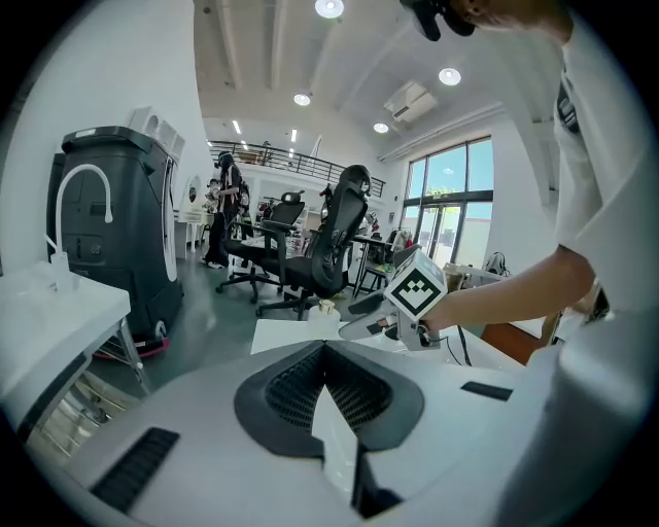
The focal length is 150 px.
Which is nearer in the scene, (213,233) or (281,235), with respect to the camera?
(281,235)

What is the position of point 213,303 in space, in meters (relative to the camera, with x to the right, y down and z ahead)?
(-0.941, 0.329, 1.128)

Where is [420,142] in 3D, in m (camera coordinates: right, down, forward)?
(2.970, -3.811, 3.669)

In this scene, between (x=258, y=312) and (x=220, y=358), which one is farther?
(x=258, y=312)

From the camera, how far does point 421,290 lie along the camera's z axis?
194mm

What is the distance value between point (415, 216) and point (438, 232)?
0.995 m

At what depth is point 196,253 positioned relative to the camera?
2281 mm

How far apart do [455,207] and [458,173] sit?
3.257ft

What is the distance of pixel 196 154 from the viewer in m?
1.980

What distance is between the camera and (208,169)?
2633mm

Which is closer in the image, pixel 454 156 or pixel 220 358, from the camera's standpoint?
pixel 220 358

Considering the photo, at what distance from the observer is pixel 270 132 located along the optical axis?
4386mm

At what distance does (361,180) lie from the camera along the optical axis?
31.74 inches

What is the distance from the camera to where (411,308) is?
0.666 ft

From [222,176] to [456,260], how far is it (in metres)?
4.953

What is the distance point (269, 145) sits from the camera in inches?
181.29

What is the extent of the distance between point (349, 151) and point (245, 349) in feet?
20.765
